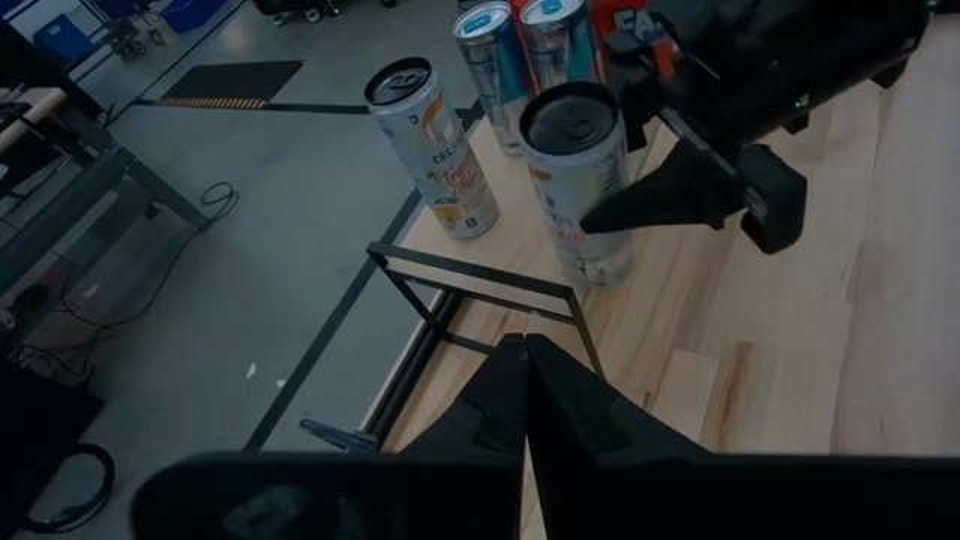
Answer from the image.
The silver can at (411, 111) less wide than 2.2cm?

No.

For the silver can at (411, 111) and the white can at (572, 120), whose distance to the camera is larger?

silver can

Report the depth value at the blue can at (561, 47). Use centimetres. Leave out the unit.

37.5

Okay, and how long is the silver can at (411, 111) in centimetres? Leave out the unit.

15.8

